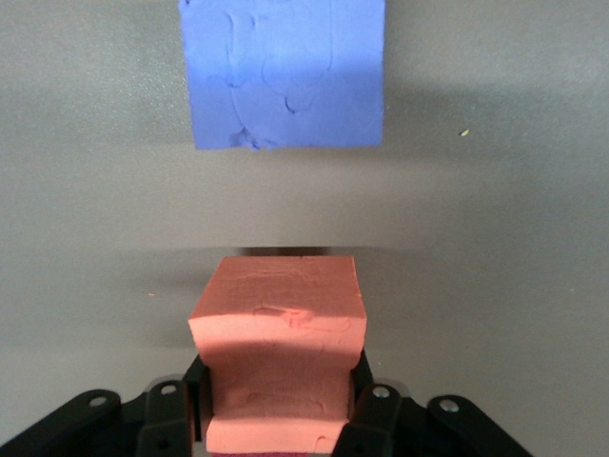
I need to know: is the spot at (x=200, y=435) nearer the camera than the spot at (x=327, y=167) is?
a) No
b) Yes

b

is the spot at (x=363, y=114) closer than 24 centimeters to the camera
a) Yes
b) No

a

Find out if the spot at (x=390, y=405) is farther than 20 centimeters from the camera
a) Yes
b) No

b

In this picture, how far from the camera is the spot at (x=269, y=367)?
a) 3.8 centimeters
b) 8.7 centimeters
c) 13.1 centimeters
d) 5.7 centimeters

c

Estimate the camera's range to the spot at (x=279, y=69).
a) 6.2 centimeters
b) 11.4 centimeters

b

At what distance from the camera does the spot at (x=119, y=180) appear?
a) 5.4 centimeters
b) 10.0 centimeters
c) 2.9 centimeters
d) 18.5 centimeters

d

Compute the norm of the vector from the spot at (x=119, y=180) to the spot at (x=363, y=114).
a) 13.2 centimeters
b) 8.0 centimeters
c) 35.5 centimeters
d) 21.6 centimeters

a

